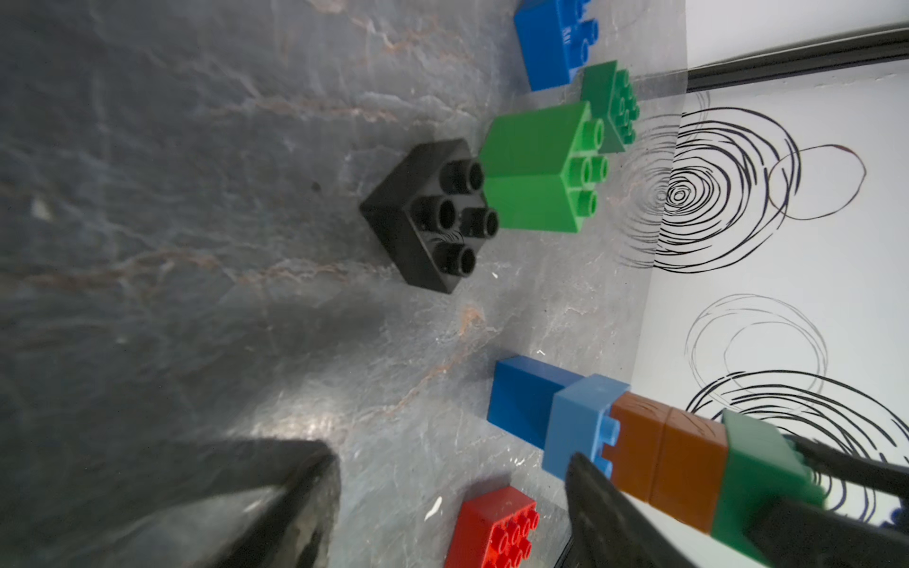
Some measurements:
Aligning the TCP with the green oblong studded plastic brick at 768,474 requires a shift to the right.
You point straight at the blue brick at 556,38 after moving 4.5 centimeters right and 11.5 centimeters up.
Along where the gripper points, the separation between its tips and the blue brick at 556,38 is 10.2 centimeters.
